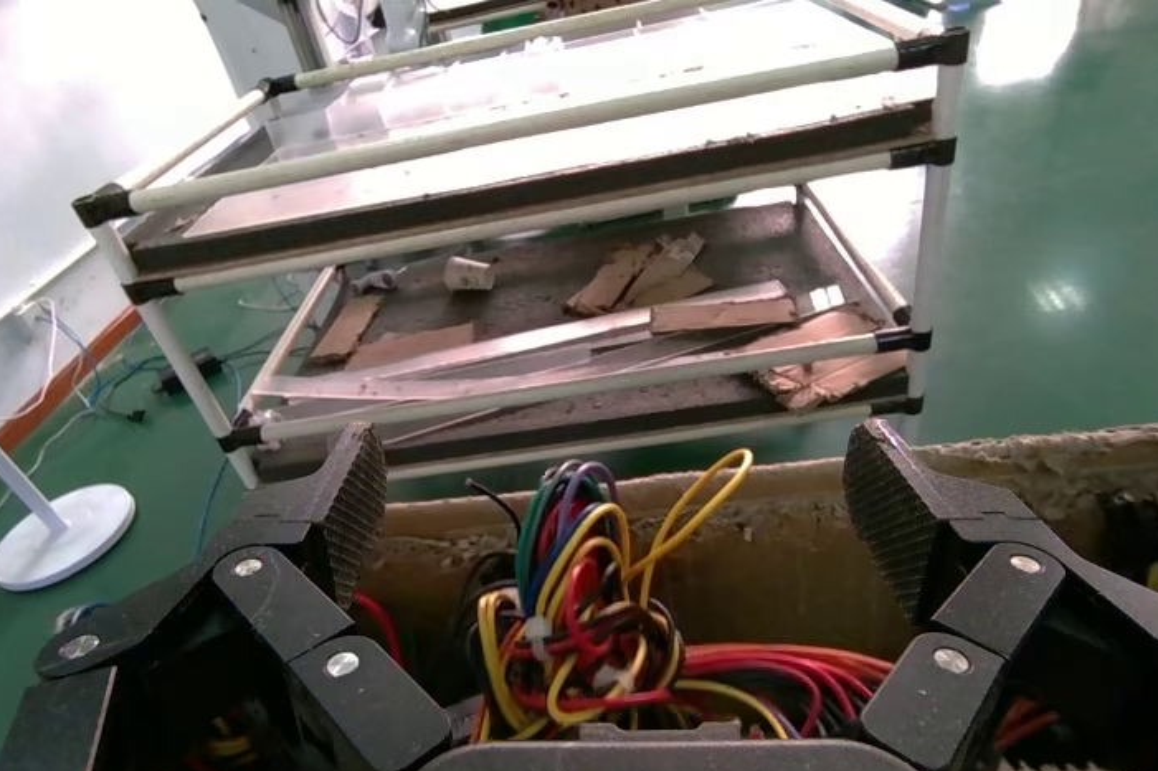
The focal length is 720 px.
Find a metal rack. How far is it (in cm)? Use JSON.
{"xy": [896, 136], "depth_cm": 84.3}
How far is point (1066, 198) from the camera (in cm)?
230.6
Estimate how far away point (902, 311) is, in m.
1.045
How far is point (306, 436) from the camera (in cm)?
119.5
